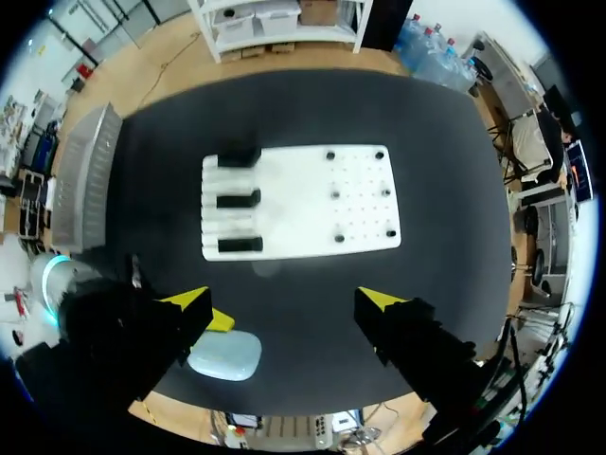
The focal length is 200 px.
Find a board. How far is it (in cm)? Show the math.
Location: (312, 203)
Endpoints: (295, 146), (302, 257)
Size in the image = sqrt((302 - 295)^2 + (257 - 146)^2) = 111 px
Actual size: about 16.4 cm
Depth = focal length * actual size / size in the image = 200 * 16.4 / 111 = 29.5 cm
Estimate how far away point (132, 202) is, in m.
0.297
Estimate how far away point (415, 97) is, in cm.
29.8
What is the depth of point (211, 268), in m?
0.281
